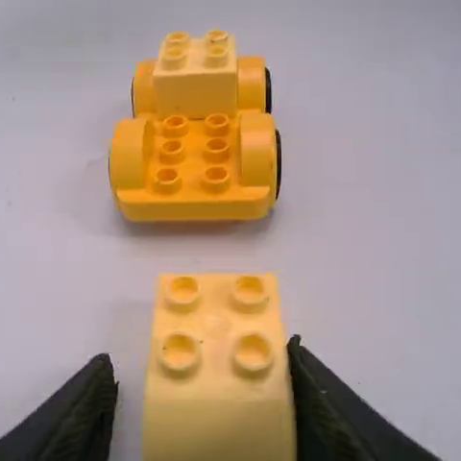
For the yellow brick at 196,69 and the yellow block at 220,402 to be equally far from the camera by moving only the yellow brick at 196,69, should the yellow brick at 196,69 go toward the camera or away from the camera?
Answer:
toward the camera
To drag a selection box from the center of the yellow block at 220,402 to the center of the yellow brick at 196,69 in top-origin pixel coordinates, would the y displacement be positive or negative?
Answer:
negative
